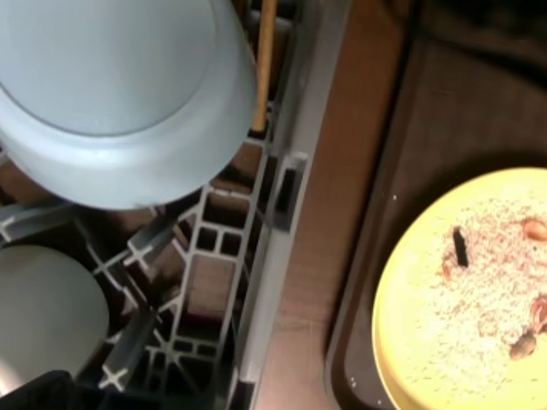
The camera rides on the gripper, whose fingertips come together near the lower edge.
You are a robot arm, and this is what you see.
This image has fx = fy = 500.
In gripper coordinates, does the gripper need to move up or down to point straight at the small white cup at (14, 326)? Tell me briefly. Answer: Move the gripper down.
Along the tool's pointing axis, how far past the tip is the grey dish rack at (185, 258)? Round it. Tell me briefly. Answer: Approximately 17 cm.
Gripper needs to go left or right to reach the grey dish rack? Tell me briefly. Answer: I'm going with left.
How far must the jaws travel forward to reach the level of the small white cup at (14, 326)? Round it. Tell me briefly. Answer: Roughly 9 cm ahead of the tips.
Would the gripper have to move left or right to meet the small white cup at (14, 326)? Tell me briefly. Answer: Looks like left.
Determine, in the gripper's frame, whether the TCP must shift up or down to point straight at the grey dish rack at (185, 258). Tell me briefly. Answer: Move the gripper down.
